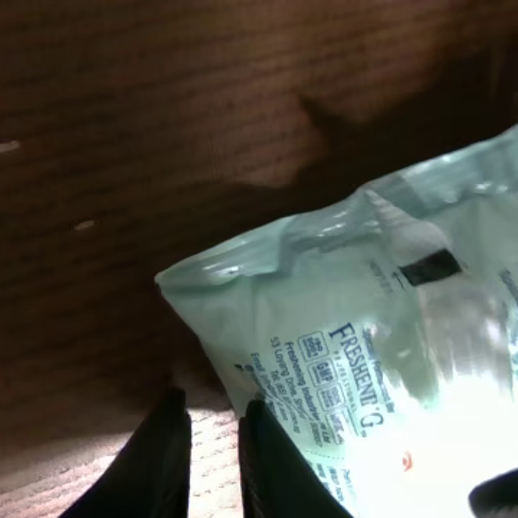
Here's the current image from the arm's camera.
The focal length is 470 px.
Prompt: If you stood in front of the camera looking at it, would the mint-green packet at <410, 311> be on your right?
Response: no

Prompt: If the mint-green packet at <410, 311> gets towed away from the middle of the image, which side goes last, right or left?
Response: left

